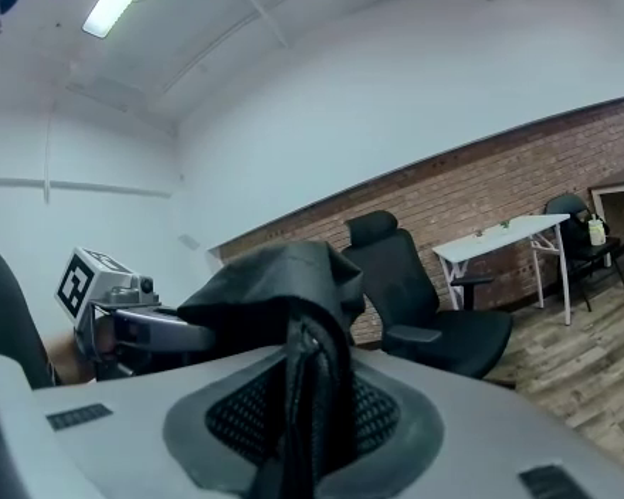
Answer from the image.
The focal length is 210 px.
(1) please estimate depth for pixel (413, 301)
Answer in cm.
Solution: Roughly 110.6 cm from the viewpoint.
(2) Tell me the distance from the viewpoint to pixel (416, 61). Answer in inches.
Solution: 50.1 in.
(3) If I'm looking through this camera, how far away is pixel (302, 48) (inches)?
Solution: That's 60.7 in.
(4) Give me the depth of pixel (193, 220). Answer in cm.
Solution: Depth: 214.9 cm.
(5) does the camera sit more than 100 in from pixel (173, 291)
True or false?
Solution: false
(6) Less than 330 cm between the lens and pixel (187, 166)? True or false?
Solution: true
